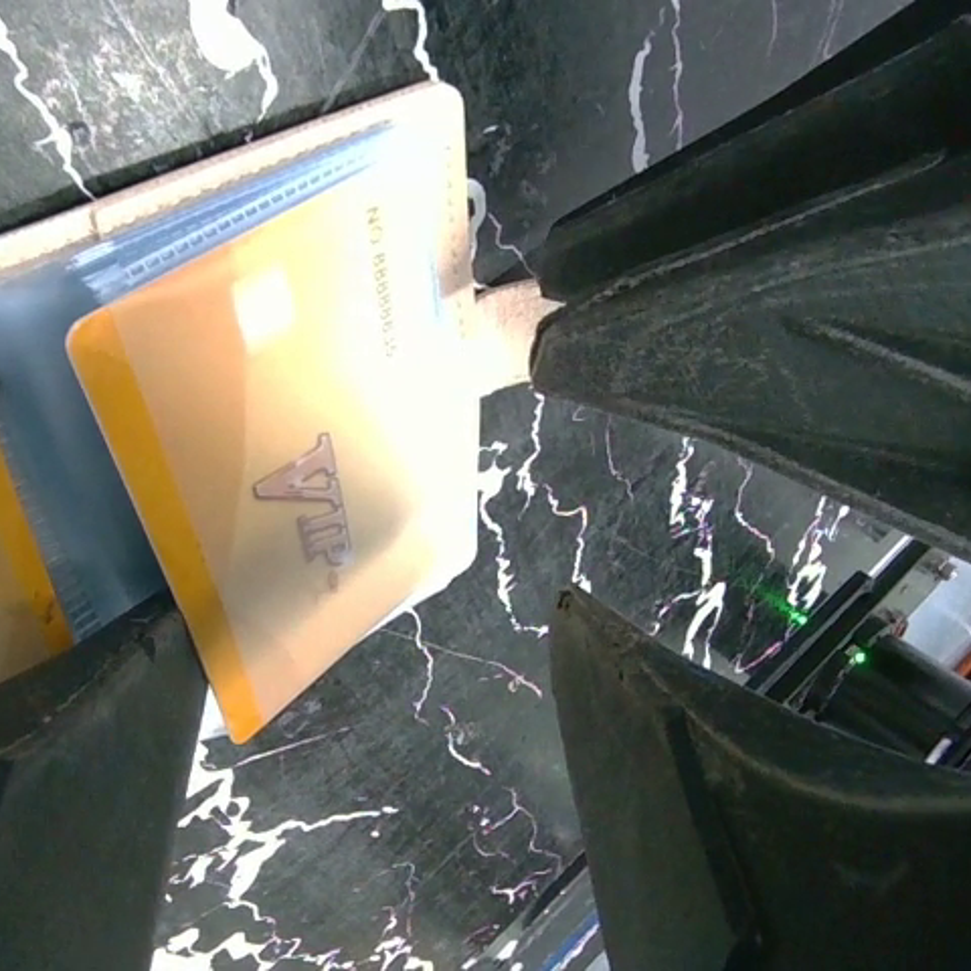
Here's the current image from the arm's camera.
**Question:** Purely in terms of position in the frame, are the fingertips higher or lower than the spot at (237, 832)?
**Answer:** higher

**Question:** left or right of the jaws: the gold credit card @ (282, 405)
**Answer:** left

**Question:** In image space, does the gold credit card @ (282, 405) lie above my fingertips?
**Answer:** yes

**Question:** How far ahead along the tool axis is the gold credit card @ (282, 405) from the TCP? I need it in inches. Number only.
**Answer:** 0.3

